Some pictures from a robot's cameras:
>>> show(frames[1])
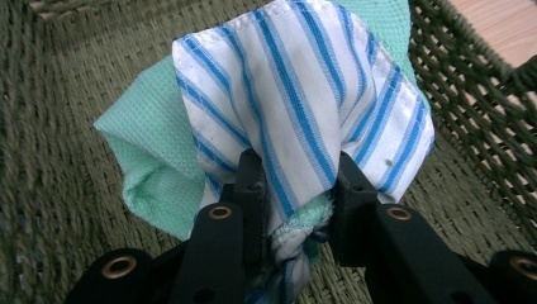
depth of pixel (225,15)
Roughly 0.247 m.
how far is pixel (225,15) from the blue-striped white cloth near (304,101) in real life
Roughly 0.204 m.
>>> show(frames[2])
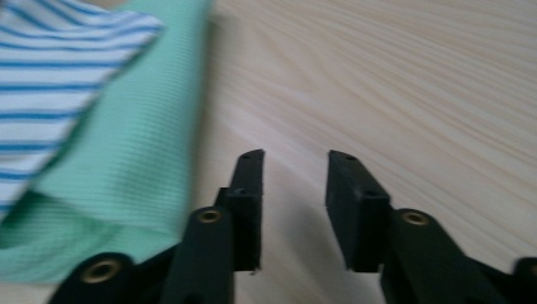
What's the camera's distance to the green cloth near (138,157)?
Roughly 0.123 m.
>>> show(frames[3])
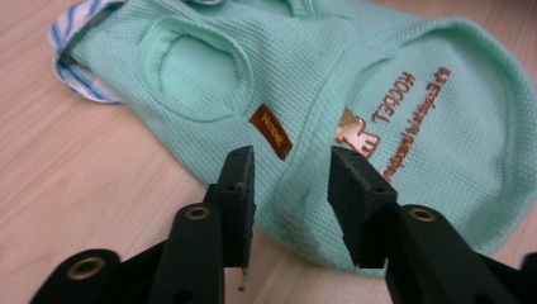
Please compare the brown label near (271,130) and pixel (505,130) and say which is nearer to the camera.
The brown label near (271,130).
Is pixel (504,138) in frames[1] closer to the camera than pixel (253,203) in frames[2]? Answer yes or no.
No.
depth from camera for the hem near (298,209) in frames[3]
Roughly 0.112 m.
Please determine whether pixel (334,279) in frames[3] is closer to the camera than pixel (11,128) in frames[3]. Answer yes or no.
Yes.
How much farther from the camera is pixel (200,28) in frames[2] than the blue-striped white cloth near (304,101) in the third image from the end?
0.094 m.
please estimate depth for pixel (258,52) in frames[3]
Roughly 0.146 m.
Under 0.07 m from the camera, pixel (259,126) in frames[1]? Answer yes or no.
No.
